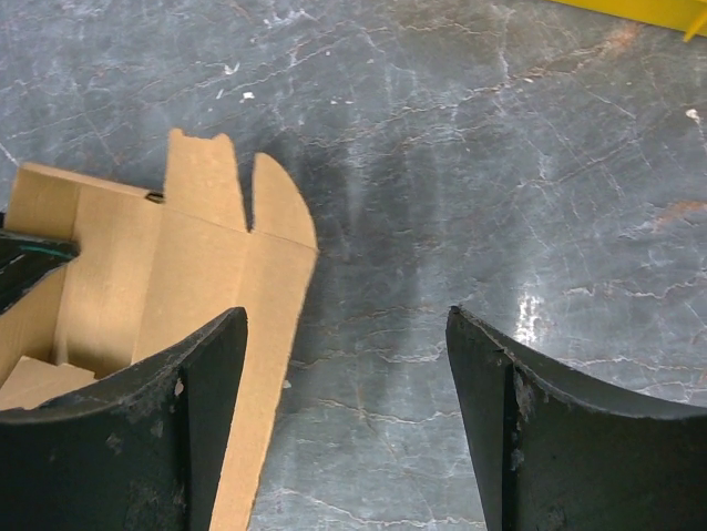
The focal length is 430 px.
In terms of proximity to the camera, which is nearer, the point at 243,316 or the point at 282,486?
the point at 243,316

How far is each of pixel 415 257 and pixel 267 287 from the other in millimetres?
106

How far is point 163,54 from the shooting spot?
0.32m

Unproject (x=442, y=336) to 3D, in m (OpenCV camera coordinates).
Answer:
(0.055, 0.044, 0.269)

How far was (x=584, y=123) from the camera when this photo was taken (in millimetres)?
243

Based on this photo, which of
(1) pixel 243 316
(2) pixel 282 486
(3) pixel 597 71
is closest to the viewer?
(1) pixel 243 316

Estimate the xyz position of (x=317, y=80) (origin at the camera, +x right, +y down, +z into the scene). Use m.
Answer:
(-0.024, -0.123, 0.287)

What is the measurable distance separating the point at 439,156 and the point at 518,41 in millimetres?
79

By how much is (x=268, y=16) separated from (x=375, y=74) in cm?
9.0

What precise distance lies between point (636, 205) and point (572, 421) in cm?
21.7

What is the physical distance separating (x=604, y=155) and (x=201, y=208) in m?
0.23

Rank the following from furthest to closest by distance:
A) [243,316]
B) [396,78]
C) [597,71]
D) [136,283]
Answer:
[136,283] > [396,78] > [597,71] > [243,316]

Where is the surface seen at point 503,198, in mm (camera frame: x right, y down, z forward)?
(89, -39, 256)

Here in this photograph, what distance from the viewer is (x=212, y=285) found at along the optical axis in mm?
234

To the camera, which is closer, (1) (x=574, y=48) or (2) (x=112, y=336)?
(1) (x=574, y=48)

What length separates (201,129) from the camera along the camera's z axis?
0.31 m

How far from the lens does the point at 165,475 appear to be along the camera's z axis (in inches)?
3.33

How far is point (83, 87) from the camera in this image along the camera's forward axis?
0.34 meters

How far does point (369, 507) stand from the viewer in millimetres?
286

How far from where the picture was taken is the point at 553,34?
0.25 m

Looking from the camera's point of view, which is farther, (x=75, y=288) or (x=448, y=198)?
(x=75, y=288)

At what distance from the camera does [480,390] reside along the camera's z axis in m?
0.11

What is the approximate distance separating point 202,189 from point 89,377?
19.2 centimetres
